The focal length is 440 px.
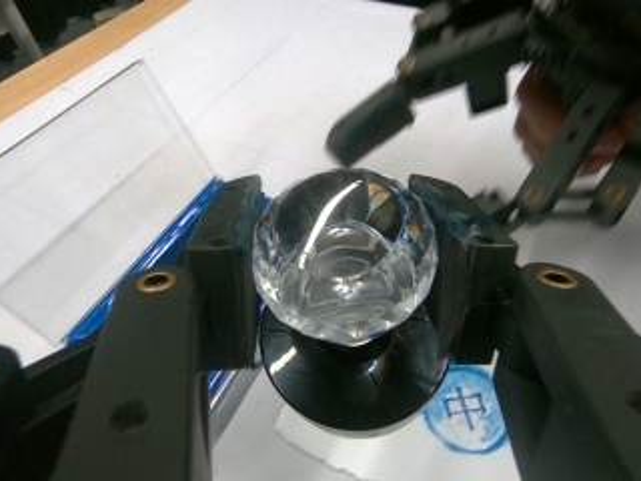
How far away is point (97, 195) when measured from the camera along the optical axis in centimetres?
22.8

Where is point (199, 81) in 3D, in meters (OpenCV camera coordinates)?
(-0.111, -0.145, 0.394)

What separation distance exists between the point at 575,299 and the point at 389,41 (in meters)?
0.41

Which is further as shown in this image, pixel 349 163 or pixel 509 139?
pixel 509 139

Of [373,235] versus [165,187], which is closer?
[373,235]

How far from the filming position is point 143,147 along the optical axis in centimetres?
24.7

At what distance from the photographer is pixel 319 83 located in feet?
1.26

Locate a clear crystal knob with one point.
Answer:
(343, 249)

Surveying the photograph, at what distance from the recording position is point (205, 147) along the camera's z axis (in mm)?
333

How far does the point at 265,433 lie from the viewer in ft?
0.65

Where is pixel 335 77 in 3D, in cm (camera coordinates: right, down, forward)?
(1.3, -14.7, 39.1)

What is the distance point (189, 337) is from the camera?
0.210ft

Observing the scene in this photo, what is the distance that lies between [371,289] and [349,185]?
0.85 inches

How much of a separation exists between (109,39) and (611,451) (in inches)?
21.96

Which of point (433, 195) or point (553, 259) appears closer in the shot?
point (433, 195)

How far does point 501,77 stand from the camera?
18.1 centimetres

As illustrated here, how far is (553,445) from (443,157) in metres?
0.28

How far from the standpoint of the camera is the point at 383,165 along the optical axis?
31.4cm
